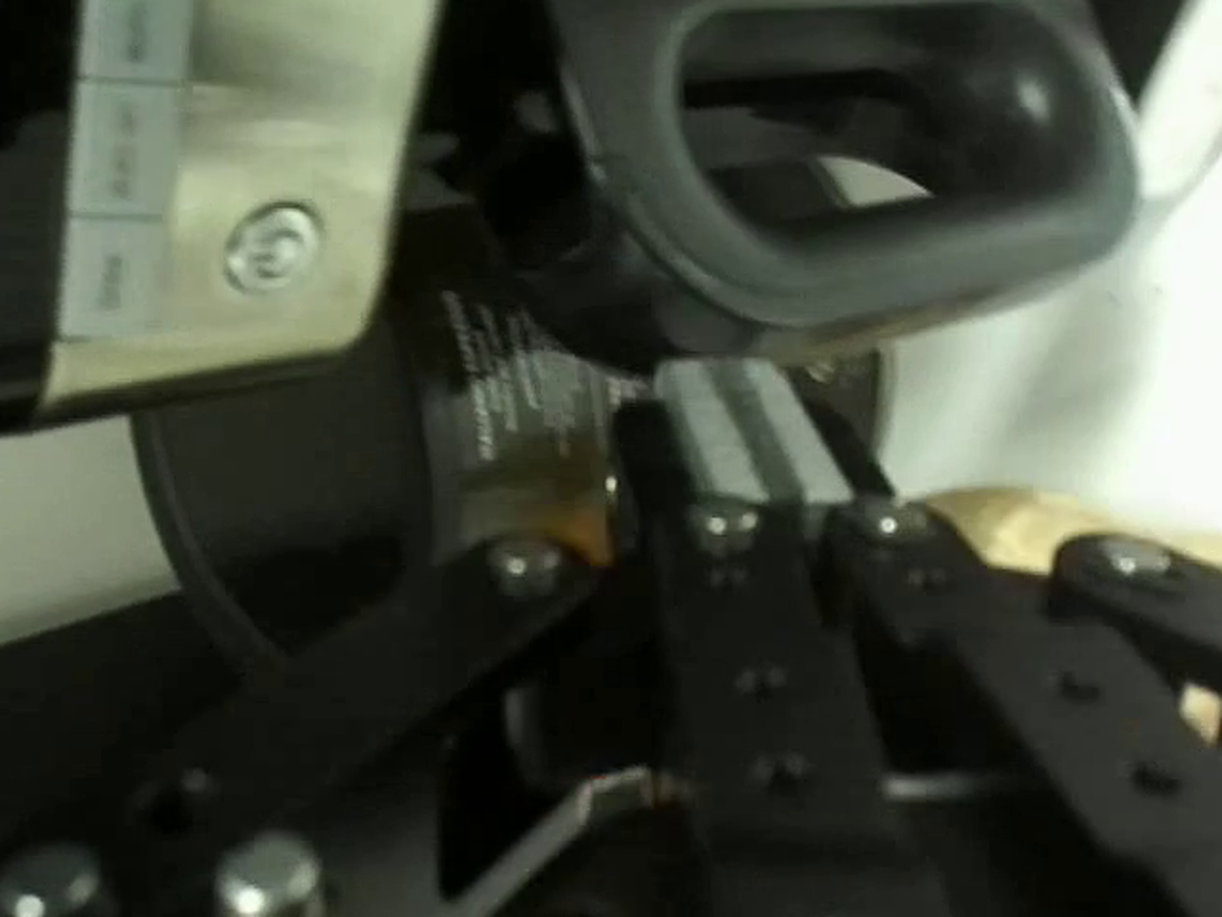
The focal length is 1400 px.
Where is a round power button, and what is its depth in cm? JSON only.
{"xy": [273, 245], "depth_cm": 18.1}
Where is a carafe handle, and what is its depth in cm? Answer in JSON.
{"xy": [907, 237], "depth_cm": 23.5}
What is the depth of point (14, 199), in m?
0.16
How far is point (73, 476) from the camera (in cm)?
49.4
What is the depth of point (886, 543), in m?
0.13
